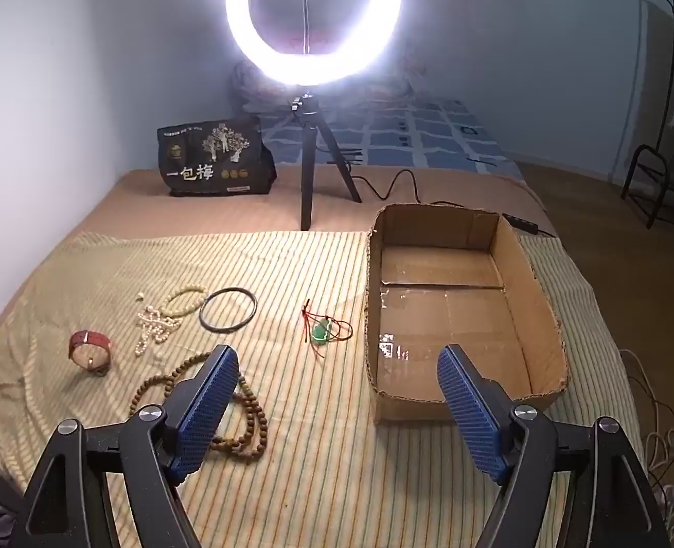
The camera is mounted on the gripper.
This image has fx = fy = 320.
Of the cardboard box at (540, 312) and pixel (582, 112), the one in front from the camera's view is the cardboard box at (540, 312).
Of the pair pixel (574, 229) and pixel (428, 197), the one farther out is pixel (574, 229).
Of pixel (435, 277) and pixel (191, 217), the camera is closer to pixel (435, 277).
